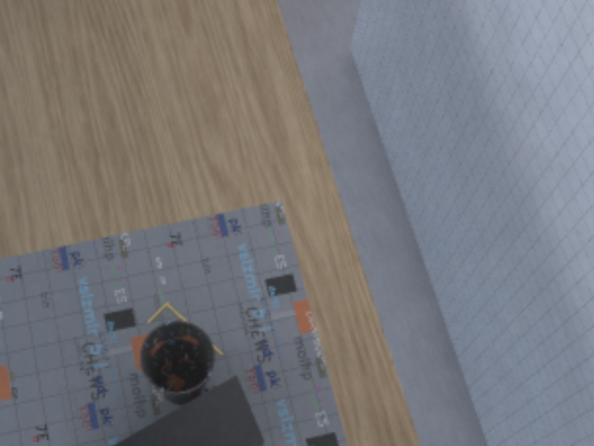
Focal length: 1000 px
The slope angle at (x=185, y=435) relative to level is 35°.
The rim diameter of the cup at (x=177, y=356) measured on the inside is 6.5 cm.
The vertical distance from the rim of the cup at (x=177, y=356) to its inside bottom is 9.6 cm.
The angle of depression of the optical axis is 67°.
